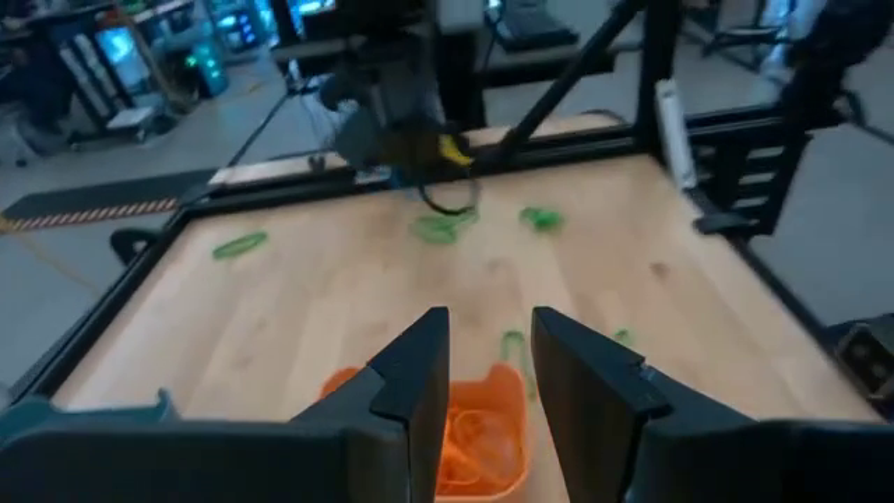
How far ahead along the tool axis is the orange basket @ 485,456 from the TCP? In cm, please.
16.8 cm
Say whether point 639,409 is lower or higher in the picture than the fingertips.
lower
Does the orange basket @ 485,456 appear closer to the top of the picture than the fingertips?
no
